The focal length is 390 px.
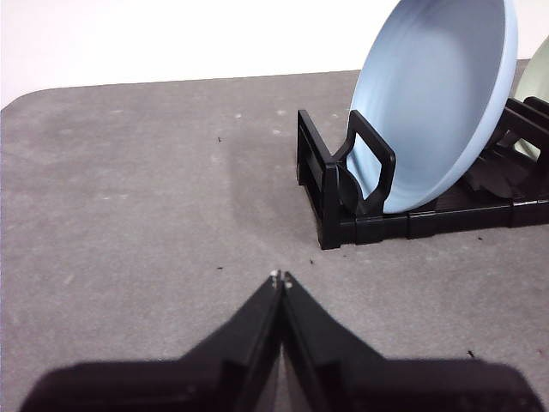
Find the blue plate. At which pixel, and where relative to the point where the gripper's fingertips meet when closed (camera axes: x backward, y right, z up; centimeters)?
(432, 99), offset (-19.5, 12.7, 11.6)

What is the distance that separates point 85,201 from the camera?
38.9cm

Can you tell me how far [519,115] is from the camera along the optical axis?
35.4 cm

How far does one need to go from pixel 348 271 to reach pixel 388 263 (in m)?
0.033

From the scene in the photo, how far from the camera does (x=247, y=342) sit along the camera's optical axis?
85mm

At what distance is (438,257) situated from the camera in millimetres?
309

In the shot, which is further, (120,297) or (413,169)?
(413,169)

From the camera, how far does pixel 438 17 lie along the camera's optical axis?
1.097 feet

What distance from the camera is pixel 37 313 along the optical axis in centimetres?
27.0

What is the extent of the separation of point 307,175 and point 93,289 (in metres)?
0.215

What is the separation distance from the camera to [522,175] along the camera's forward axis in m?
0.363

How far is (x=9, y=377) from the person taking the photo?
0.230m

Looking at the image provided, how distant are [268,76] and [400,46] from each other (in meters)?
0.399

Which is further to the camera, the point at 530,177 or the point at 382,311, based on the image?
the point at 530,177

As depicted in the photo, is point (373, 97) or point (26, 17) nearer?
point (373, 97)

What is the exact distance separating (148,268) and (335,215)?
0.502 feet

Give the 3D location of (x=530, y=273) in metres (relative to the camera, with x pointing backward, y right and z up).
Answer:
(-0.292, 0.186, -0.050)

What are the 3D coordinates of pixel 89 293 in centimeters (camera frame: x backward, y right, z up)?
(-28.4, -13.9, -6.3)
